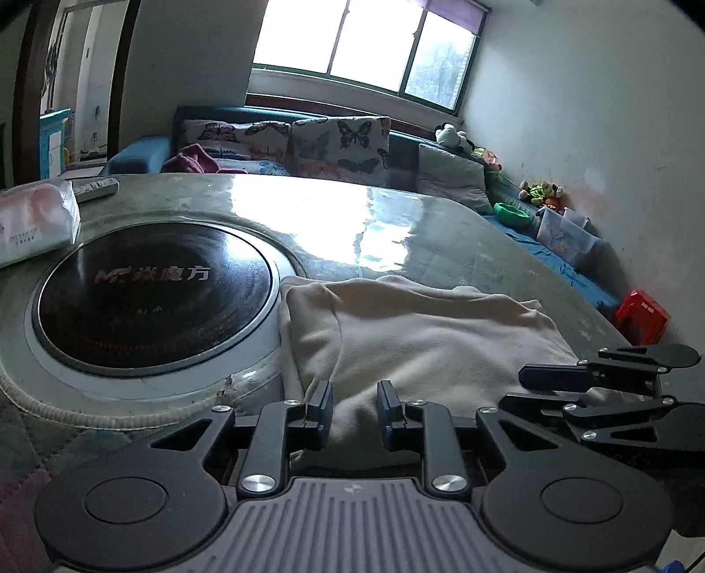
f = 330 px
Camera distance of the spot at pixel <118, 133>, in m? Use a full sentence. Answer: The depth at the spot at pixel <118, 133> is 1.40 meters.
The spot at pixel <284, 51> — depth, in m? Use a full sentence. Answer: Relative to the camera, the spot at pixel <284, 51> sits at a depth of 2.04 meters.
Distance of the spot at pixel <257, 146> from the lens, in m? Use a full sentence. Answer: In camera coordinates, the spot at pixel <257, 146> has a depth of 1.60 meters.
